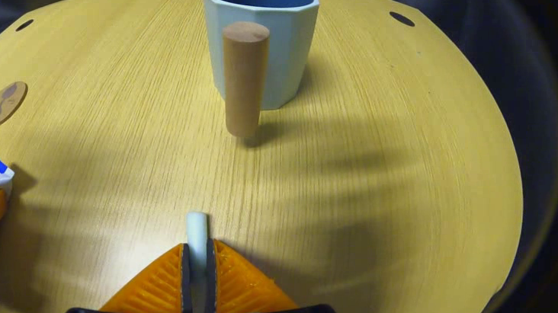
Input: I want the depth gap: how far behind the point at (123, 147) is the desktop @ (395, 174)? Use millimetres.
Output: 27 mm
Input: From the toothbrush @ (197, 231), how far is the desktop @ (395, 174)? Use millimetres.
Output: 162 mm
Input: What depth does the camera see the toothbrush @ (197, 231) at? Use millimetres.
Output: 137 mm
